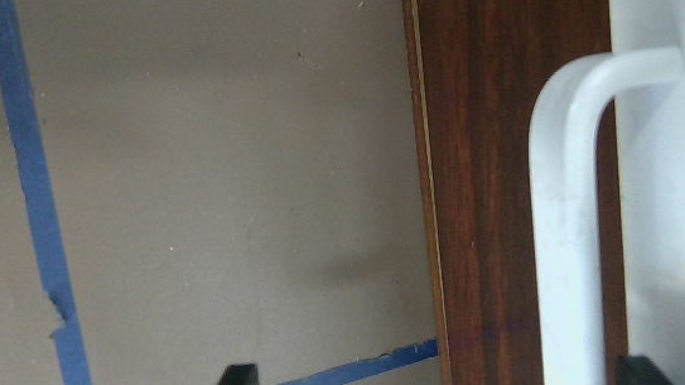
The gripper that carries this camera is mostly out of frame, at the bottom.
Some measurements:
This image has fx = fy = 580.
Does the end effector have to travel left to line up with the handle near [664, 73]? Return a boolean. False
how far away is the handle from the camera in this shot
Measure in cm. Roughly 11.8 cm.
How should the TCP move vertically in its camera image, up or down, to point straight at the handle? Up.
